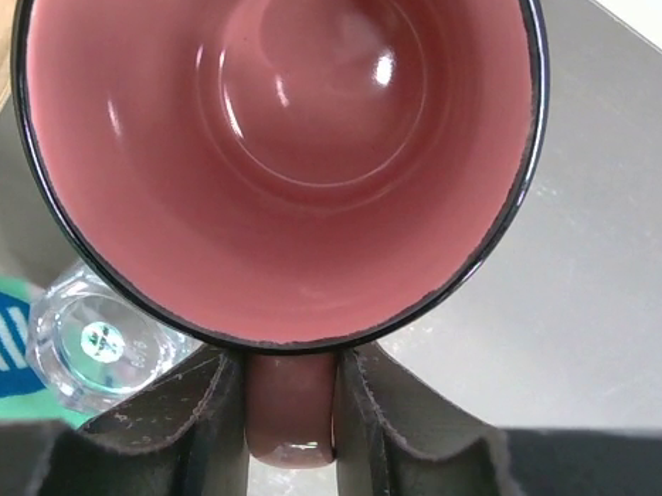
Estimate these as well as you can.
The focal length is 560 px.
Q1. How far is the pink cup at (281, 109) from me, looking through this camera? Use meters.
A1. Its depth is about 0.129 meters.

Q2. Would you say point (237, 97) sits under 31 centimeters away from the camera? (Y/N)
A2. Y.

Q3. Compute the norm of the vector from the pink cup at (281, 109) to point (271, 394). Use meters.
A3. About 0.064 meters apart.

